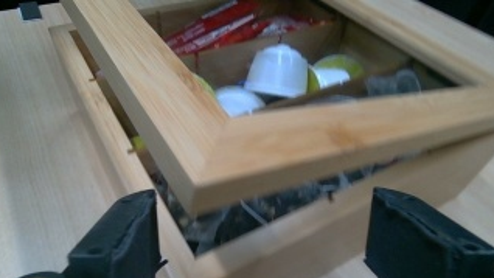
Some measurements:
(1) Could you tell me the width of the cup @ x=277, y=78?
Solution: 39 mm
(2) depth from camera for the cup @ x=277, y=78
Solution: 230 mm
